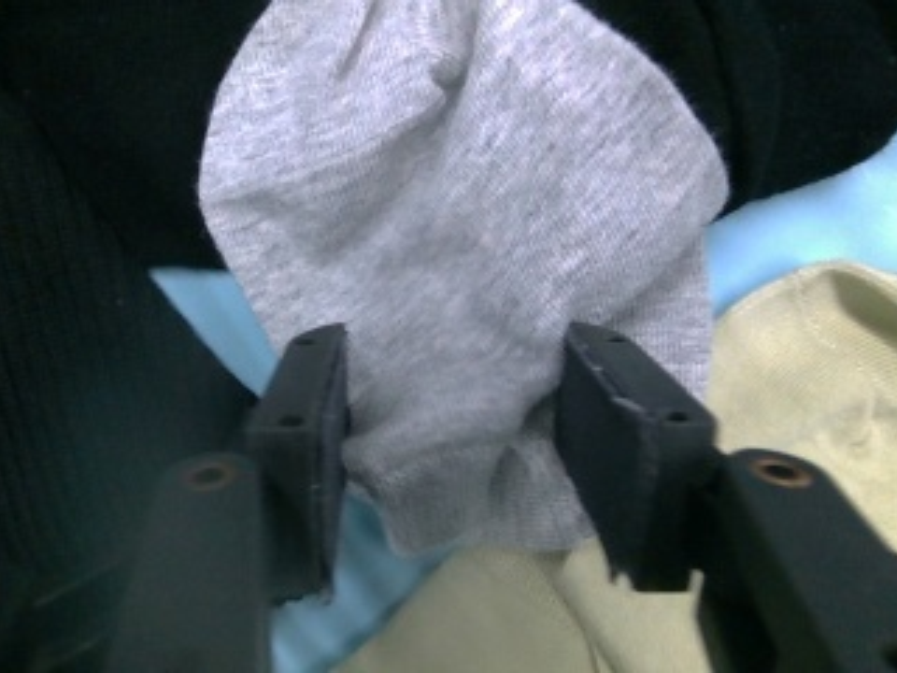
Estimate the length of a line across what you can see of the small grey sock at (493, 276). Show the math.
Real size: about 7.7 cm
Edges: (236, 276), (704, 276)
Apparent size = 704 - 236 = 468 px
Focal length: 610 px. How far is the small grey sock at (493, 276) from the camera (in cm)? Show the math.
Depth = focal length * real size / apparent size = 610 * 7.7 / 468 = 10.0 cm
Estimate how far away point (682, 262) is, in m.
0.092
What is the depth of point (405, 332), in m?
0.095
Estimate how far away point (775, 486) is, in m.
0.062
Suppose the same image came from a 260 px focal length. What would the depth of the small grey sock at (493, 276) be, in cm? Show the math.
Depth = focal length * real size / apparent size = 260 * 7.7 / 468 = 4.3 cm
